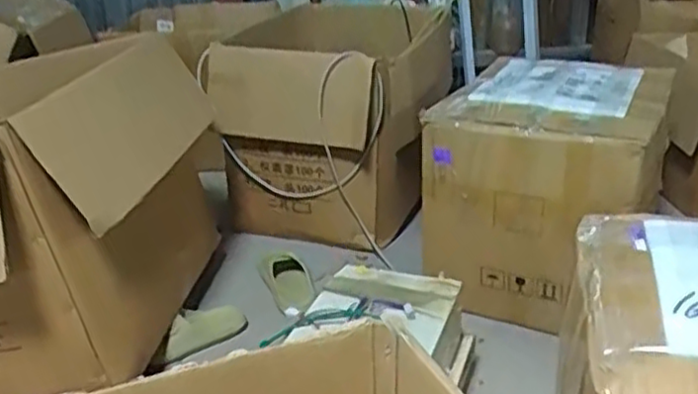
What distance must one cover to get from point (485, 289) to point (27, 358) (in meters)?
0.847

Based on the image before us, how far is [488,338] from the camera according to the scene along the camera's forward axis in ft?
4.542

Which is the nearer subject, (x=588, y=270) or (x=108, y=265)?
(x=588, y=270)

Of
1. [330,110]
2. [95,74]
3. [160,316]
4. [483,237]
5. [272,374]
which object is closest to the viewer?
[272,374]

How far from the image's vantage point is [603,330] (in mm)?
814

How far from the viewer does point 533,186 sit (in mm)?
1340

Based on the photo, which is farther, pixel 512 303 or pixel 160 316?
pixel 512 303

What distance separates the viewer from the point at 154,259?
1.191 metres

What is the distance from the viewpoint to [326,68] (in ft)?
5.101

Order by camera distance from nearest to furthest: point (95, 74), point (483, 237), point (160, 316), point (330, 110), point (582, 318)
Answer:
point (582, 318), point (95, 74), point (160, 316), point (483, 237), point (330, 110)

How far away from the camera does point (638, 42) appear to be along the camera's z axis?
2.237m

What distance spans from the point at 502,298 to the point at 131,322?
712mm

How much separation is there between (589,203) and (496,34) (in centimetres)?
158.2

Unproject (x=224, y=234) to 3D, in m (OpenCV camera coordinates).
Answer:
(-0.307, 0.092, 1.776)

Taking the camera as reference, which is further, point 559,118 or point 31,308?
point 559,118

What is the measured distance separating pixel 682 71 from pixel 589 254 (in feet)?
3.274

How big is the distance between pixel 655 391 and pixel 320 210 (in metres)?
1.107

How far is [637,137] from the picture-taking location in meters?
1.275

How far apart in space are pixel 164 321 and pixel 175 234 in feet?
0.609

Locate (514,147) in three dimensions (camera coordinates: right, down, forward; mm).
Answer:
(306, -90, 1324)

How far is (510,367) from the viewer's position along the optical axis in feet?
4.624

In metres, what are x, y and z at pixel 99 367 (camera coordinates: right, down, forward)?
(-0.436, 0.298, 1.253)

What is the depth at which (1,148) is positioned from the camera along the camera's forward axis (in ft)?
2.978
